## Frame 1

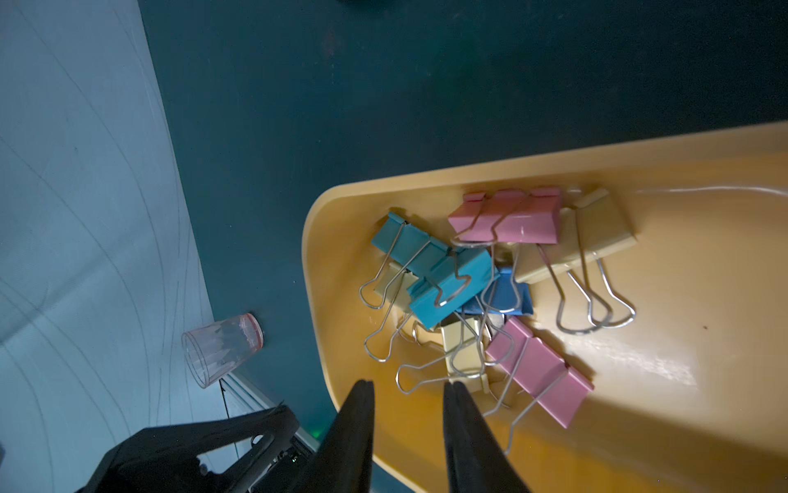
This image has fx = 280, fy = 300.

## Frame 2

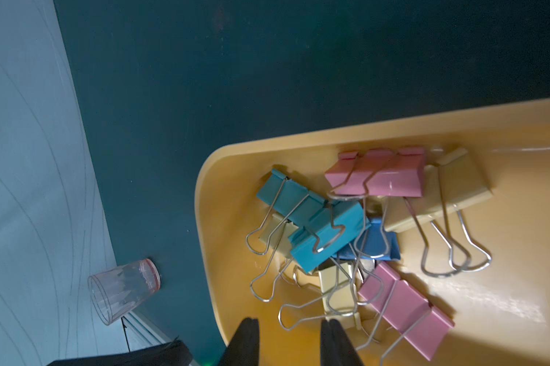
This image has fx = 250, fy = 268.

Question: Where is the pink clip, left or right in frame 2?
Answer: right

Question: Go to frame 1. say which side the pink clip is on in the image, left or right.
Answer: right

